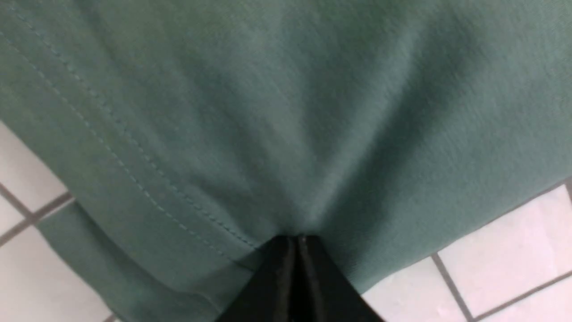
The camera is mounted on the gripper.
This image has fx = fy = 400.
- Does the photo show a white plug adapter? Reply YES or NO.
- NO
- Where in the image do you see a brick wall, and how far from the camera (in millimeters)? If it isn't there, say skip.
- skip
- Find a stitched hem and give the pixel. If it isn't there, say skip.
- column 148, row 196
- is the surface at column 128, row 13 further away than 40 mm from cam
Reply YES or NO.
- YES
